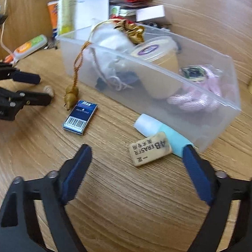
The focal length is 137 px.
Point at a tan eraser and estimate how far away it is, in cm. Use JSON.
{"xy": [150, 151], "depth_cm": 12.8}
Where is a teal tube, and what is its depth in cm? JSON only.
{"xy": [161, 128], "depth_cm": 14.8}
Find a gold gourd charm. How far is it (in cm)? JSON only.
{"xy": [71, 95], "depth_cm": 16.6}
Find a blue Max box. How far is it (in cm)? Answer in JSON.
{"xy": [80, 115], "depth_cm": 15.6}
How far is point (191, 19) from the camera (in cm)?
28.2
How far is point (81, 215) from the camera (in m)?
0.088
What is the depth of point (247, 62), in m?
0.265
